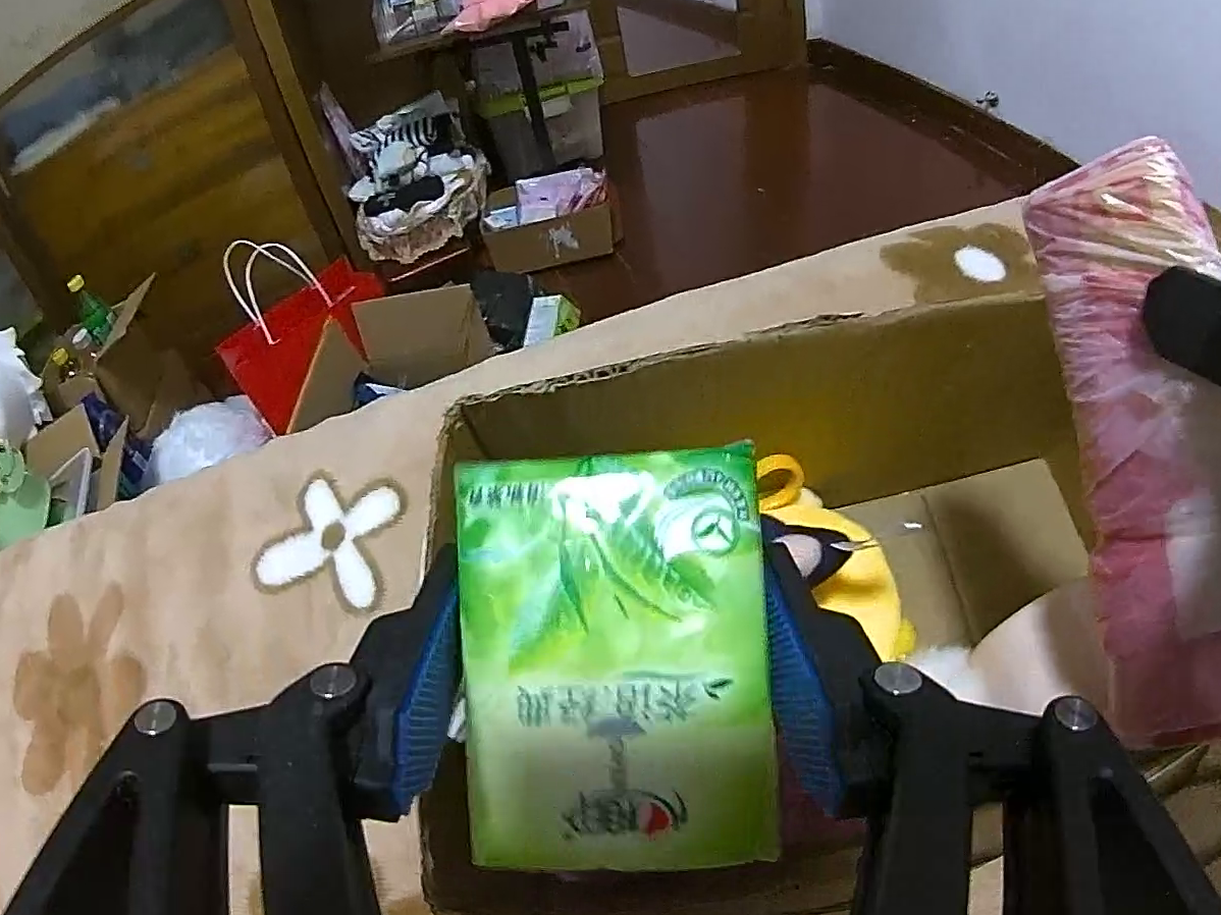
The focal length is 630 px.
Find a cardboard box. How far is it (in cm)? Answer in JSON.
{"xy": [563, 239], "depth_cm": 114.3}
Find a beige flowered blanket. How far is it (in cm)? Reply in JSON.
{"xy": [212, 589], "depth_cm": 28.3}
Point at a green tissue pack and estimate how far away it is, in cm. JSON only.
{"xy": [620, 741], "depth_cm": 8.7}
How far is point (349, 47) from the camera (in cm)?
110.6
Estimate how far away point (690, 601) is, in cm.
9.5
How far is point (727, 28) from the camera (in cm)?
178.6
